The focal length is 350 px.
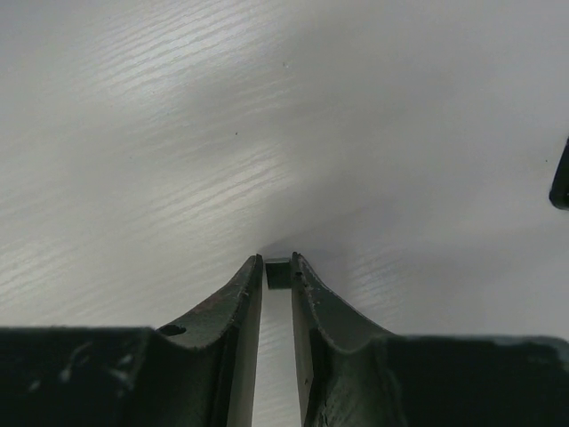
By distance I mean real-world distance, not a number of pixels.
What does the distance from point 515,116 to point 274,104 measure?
94 mm

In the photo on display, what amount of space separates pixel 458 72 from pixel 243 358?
12.8cm

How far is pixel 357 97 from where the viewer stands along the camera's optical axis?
13.7cm

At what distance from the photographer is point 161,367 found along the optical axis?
37mm

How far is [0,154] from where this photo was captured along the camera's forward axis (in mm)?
151

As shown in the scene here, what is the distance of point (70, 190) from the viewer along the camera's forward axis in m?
0.151

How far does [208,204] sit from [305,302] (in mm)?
71

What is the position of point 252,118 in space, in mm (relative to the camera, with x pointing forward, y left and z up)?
(141, 13, 40)

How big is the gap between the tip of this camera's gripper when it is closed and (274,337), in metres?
0.035

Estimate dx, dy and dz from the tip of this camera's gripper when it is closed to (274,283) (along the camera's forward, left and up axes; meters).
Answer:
(0.001, 0.001, -0.009)

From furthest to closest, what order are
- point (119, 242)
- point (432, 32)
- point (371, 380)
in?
point (119, 242)
point (432, 32)
point (371, 380)

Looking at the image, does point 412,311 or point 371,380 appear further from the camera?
point 412,311

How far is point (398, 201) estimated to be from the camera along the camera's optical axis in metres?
0.142

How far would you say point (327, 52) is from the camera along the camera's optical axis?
0.135m

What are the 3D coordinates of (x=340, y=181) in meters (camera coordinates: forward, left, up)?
(0.143, -0.023, 0.014)

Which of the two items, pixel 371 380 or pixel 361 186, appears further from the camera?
pixel 361 186

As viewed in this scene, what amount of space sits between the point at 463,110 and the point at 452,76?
1.4 centimetres

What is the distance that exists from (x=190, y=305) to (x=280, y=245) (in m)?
0.050

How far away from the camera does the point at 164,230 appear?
0.151 meters

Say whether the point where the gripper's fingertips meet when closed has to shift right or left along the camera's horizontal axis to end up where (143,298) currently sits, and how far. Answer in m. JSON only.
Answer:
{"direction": "left", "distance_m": 0.060}

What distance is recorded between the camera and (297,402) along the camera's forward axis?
160 mm

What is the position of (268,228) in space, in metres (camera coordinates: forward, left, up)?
(0.148, 0.007, -0.005)

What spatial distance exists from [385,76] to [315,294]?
0.090 meters

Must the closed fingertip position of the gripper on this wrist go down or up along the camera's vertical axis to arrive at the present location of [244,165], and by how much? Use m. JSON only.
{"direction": "up", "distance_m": 0.041}

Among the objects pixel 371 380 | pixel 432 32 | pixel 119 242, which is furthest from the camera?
pixel 119 242

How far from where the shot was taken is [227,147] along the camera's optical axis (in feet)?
0.471
